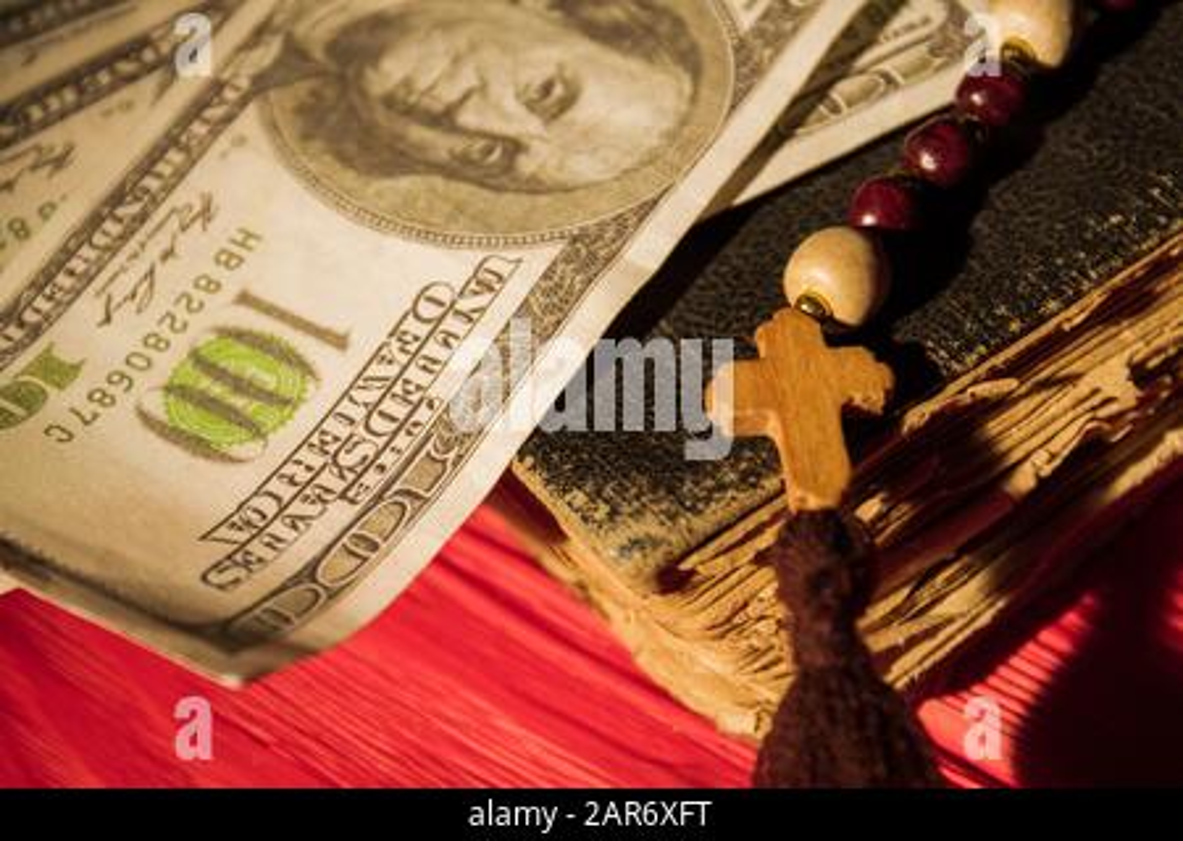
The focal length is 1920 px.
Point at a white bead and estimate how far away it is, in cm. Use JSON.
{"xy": [839, 274], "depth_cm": 27.7}
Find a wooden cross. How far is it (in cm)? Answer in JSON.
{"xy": [800, 403], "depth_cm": 26.5}
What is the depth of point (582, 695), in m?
0.341
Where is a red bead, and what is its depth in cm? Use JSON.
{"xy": [942, 151], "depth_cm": 29.7}
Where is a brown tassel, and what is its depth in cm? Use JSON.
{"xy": [837, 671], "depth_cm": 23.9}
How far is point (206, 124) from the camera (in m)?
0.336
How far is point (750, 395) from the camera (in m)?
0.267
